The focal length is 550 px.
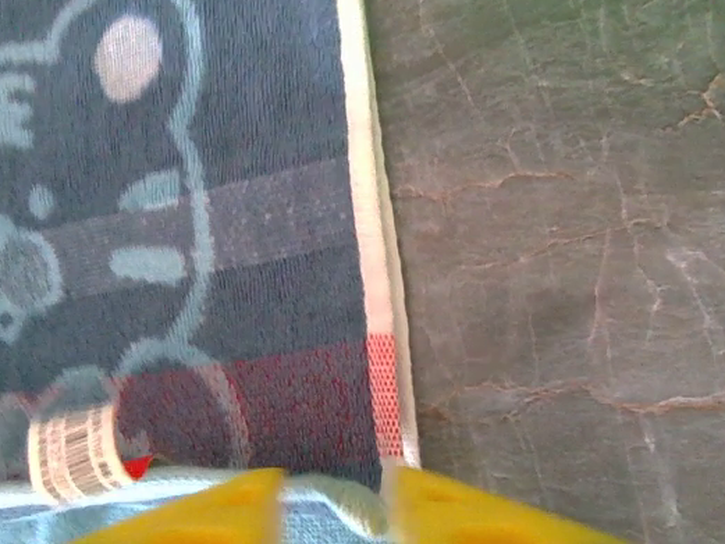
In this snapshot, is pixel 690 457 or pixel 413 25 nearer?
pixel 690 457

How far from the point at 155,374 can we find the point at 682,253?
140 millimetres

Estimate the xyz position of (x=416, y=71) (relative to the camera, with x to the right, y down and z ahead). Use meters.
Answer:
(0.014, -0.052, 0.144)

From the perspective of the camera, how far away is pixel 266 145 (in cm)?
15.4

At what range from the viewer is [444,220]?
139 mm

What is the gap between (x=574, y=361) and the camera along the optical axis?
0.418ft

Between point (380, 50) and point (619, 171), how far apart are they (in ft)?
0.224

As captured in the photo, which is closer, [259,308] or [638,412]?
[638,412]

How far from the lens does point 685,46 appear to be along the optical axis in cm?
12.8

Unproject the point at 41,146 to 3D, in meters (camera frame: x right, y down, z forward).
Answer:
(-0.107, -0.042, 0.176)

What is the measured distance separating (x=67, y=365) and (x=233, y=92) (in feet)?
0.323

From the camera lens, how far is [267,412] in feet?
0.478

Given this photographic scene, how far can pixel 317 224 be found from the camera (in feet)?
0.484

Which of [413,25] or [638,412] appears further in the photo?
[413,25]

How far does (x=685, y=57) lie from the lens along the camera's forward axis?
0.128 meters

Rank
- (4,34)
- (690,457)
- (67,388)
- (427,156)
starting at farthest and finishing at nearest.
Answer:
(4,34) → (67,388) → (427,156) → (690,457)

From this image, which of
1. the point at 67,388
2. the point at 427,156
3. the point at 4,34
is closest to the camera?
the point at 427,156

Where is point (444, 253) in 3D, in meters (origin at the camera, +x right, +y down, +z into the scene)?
(0.020, -0.004, 0.138)

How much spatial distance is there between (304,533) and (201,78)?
13.1 centimetres

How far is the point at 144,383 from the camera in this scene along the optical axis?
0.157m

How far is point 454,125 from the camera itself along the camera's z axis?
0.140m

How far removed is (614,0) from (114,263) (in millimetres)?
153

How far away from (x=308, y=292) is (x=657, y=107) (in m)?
0.095
